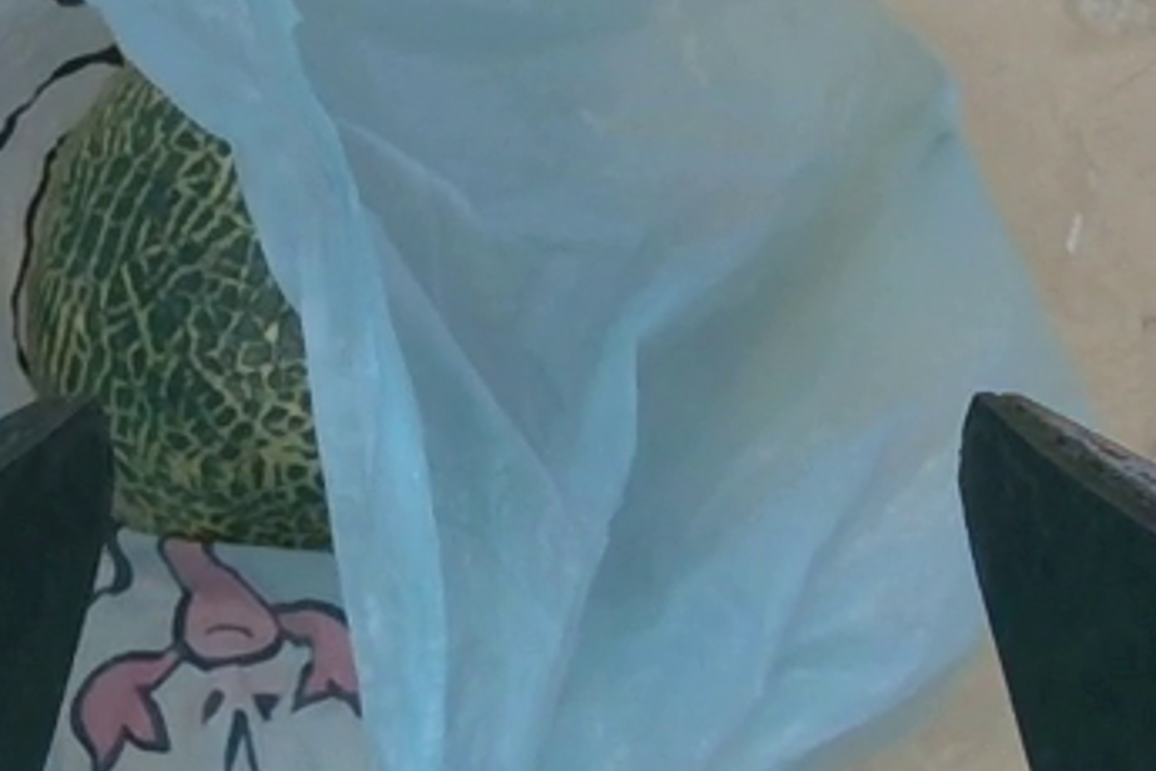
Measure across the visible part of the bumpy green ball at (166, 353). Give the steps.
Actual size: about 8.2 cm
Opposite edges: (75, 133), (244, 542)
Apparent size = sqrt((244 - 75)^2 + (542 - 133)^2) = 443 px
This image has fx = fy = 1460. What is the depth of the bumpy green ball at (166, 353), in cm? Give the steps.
Depth = focal length * actual size / apparent size = 1460 * 8.2 / 443 = 27.0 cm
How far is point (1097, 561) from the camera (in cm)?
11.2
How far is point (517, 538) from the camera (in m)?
0.177
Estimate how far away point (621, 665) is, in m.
0.192
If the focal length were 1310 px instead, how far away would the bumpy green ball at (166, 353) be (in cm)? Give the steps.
Depth = focal length * actual size / apparent size = 1310 * 8.2 / 443 = 24.2 cm
